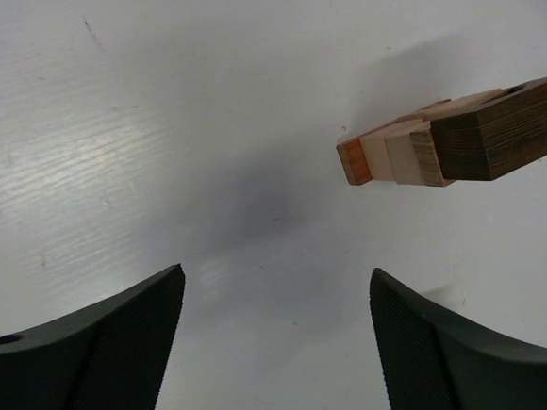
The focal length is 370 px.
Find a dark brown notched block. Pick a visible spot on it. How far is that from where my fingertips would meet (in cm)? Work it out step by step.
Where the fingertips would meet: at (274, 272), depth ~ 14.9 cm
Dark brown notched block: at (494, 137), depth ~ 14.8 cm
Forward = object depth - fingertip depth = 14.8 - 14.9 = -0.1 cm
Right of the fingertips ~ 8.9 cm
Down from the fingertips ~ -5.5 cm
Total distance = sqrt(forward**2 + right**2 + down**2) = sqrt((-0.1)**2 + 8.9**2 + (-5.5)**2) = 10.5 cm
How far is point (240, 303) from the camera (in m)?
0.252
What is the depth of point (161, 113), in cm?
22.0
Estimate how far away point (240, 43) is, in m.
0.226
